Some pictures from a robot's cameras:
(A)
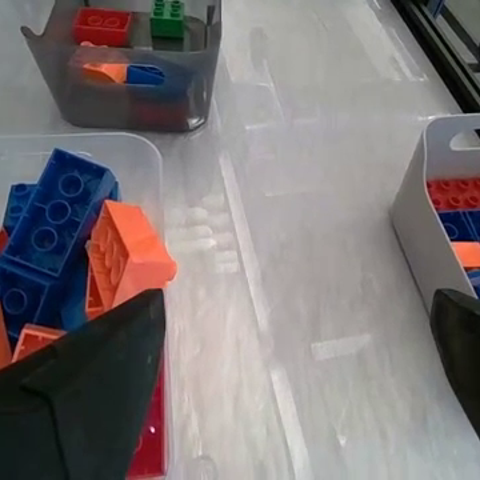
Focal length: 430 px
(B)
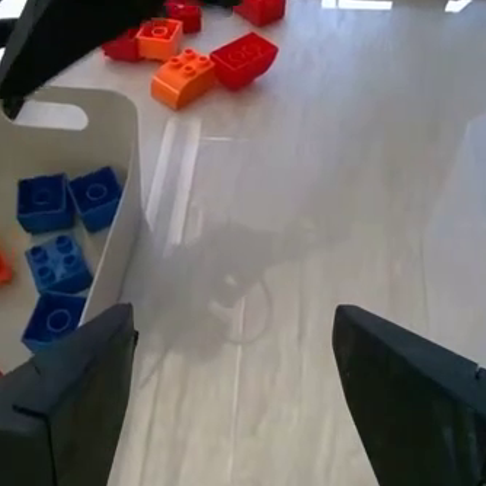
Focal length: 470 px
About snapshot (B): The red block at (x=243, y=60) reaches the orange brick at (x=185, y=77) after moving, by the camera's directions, 4.7 cm to the left, 1.7 cm down and 0.8 cm back.
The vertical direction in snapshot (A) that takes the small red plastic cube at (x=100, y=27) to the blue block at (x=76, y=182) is down.
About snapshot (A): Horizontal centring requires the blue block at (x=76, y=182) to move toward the right.
